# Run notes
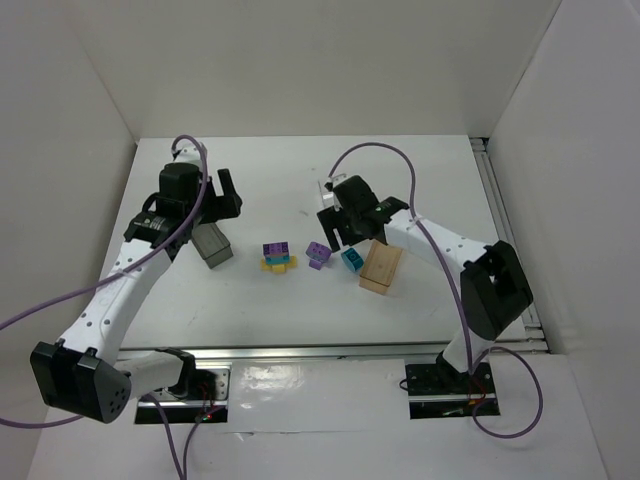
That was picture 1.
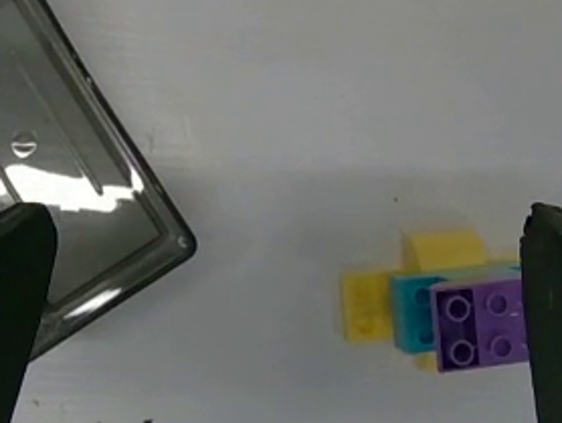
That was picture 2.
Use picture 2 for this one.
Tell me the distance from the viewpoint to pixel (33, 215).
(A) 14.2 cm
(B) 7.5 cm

A

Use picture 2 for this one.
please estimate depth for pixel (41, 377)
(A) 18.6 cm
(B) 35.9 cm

B

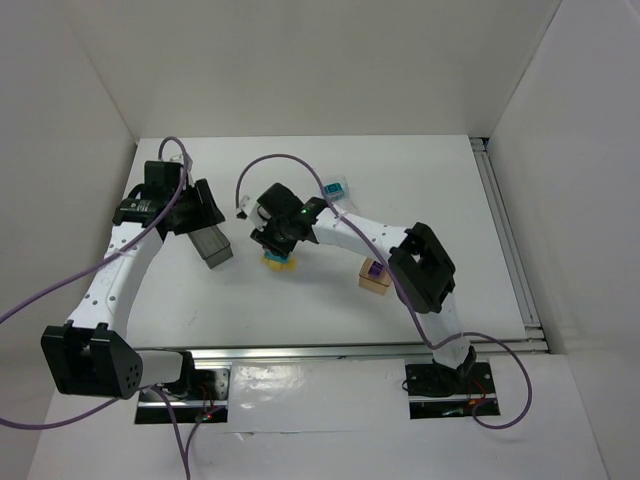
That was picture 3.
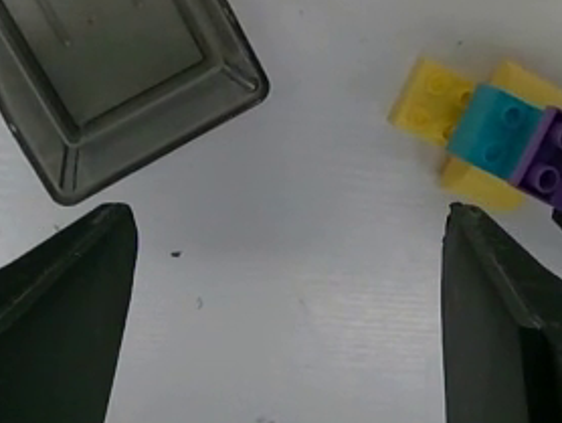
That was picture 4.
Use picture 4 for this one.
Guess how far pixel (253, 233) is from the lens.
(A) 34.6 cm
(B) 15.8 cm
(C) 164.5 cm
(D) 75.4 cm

A

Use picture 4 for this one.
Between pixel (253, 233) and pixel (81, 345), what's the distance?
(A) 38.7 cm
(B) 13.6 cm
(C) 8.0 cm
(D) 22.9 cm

D

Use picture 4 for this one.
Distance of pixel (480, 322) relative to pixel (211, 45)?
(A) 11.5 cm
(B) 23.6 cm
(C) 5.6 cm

B

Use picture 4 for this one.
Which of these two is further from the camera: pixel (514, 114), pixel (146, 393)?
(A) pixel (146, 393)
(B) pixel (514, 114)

A

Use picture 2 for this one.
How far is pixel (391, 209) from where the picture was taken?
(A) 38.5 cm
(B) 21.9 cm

A

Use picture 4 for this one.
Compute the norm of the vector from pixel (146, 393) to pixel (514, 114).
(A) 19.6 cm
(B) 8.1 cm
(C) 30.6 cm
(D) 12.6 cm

A

